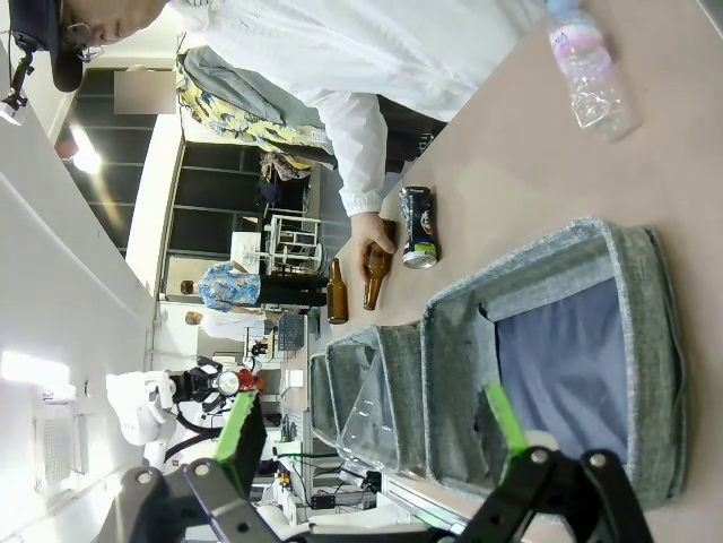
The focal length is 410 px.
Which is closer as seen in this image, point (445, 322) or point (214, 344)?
point (445, 322)

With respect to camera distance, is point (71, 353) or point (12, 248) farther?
point (71, 353)

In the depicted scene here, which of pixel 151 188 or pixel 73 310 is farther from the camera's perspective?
pixel 151 188

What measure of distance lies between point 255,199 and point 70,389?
3.709 m

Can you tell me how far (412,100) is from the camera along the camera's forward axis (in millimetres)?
625

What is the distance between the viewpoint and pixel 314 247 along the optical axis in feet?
17.224

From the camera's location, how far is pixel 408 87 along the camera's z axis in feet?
1.907

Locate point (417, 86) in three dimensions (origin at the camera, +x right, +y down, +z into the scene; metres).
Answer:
(0.084, -0.295, 0.574)

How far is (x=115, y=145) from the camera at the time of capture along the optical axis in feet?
15.273

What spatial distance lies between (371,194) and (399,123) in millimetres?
691

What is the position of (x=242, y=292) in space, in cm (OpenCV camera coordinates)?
(-133.5, 14.3, 439.8)

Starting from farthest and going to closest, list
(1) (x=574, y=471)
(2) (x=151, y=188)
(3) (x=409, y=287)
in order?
(2) (x=151, y=188) > (3) (x=409, y=287) > (1) (x=574, y=471)

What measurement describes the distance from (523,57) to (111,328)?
4.373m

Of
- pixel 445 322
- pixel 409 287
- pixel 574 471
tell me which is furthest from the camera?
pixel 409 287

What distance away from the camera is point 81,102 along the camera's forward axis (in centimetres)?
440.6

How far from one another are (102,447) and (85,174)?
343.6 centimetres

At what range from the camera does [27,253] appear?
6.632 feet

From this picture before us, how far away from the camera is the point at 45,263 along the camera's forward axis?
7.519 ft

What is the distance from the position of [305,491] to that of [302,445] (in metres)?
0.284

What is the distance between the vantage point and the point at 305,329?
2428 millimetres

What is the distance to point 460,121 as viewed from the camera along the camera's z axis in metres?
0.582

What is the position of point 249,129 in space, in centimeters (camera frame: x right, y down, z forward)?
(-39.7, -52.3, 132.4)

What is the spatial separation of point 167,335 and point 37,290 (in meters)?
3.062
